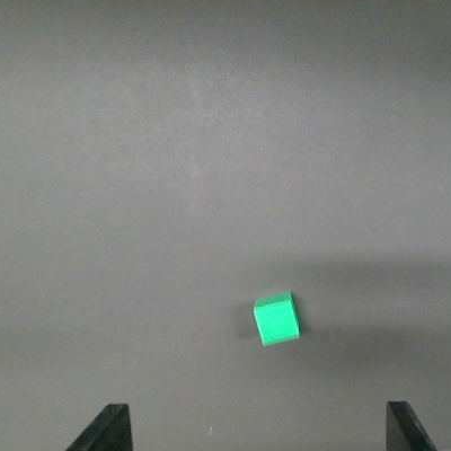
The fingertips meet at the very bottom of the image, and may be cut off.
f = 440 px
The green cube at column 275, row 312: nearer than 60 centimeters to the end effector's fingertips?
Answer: Yes.
